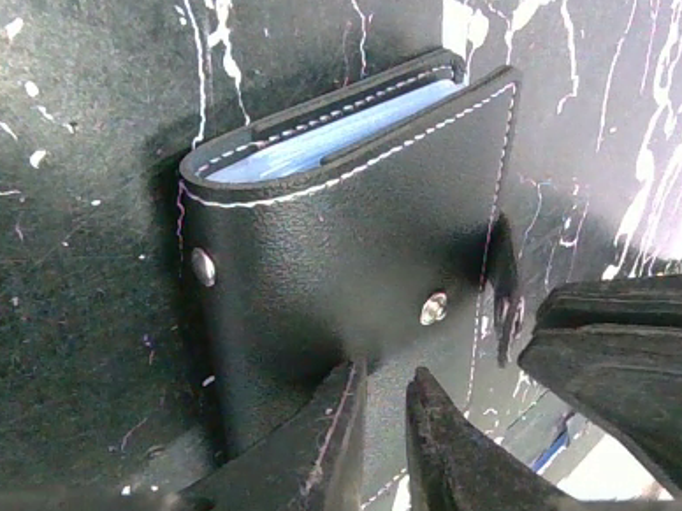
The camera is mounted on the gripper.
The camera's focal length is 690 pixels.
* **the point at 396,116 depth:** 13.1 cm
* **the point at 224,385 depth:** 12.6 cm
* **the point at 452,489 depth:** 7.8 cm
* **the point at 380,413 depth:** 16.2 cm
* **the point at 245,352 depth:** 11.9 cm
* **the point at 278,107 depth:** 12.2 cm
